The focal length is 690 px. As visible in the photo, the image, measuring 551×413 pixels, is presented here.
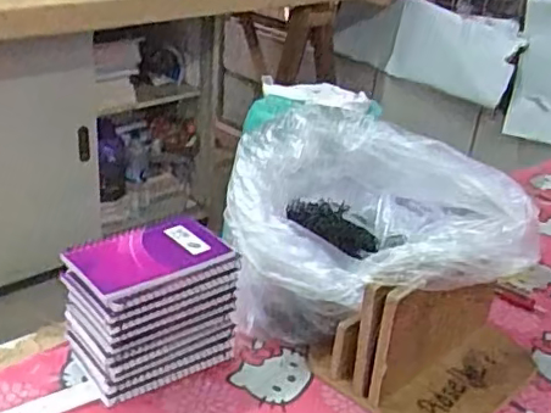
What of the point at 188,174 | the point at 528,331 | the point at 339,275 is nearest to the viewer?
the point at 339,275

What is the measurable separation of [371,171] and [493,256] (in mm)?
179

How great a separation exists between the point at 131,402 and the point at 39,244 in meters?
1.401

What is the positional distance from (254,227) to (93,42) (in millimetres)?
1170

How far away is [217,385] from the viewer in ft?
2.071

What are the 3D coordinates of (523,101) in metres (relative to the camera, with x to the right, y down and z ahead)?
(0.668, -0.283, 1.899)

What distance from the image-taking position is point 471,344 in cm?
69.3

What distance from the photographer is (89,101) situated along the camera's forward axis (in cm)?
178.1

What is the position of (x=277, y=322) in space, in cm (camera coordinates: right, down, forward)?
(0.2, 11.6, 69.4)

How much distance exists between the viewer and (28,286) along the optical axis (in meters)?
1.836

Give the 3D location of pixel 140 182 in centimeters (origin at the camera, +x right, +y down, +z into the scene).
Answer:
(-41.8, -7.6, 214.1)

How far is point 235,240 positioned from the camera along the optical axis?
66.7cm

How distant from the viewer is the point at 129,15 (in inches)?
63.22

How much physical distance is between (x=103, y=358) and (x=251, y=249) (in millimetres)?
168

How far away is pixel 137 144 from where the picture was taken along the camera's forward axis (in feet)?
6.870

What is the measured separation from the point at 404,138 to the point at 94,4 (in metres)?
1.104

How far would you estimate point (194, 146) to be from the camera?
218.5 centimetres

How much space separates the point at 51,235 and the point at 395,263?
4.866 feet

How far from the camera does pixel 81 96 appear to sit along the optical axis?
1762mm

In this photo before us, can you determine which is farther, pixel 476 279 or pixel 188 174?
pixel 188 174

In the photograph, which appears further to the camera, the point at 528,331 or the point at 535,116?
the point at 535,116

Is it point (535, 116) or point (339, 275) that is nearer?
point (339, 275)

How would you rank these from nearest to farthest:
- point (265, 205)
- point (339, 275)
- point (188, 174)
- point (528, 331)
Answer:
1. point (339, 275)
2. point (265, 205)
3. point (528, 331)
4. point (188, 174)
